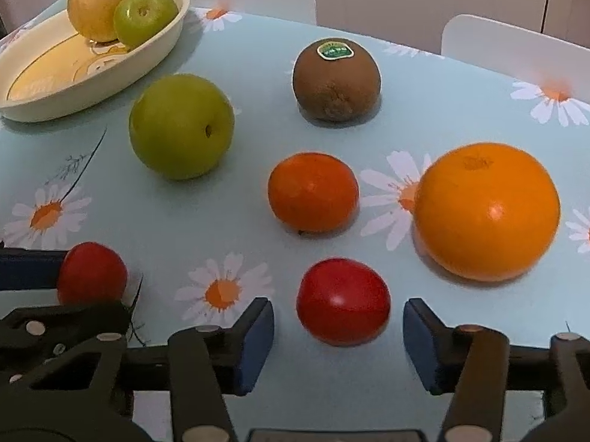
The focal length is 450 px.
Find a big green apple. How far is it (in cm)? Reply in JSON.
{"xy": [180, 126], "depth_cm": 19.9}
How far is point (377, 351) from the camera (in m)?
0.160
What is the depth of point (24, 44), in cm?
34.1
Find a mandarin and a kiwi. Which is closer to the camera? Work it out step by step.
Mandarin: pixel (313, 192), depth ≈ 18.2 cm
Kiwi: pixel (337, 81), depth ≈ 23.1 cm
Depths: 18.2 < 23.1
Closer: mandarin
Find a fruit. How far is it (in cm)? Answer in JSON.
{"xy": [95, 271], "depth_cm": 16.1}
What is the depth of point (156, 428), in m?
0.141
